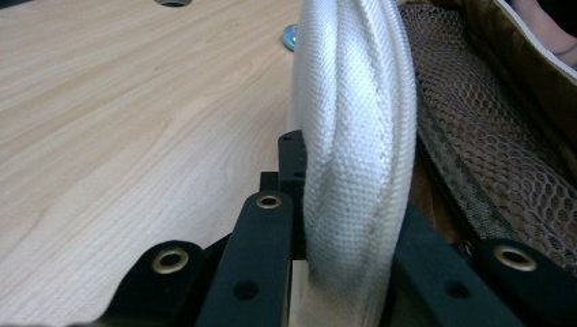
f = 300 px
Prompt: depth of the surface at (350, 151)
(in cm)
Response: approx. 7.0 cm

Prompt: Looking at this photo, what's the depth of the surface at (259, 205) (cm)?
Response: approx. 7.7 cm

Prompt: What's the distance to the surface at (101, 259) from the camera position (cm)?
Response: approx. 18.5 cm

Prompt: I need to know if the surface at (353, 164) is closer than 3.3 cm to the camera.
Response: no

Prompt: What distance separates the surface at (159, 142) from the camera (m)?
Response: approx. 0.247 m

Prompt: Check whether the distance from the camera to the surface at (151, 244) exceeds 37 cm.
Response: no

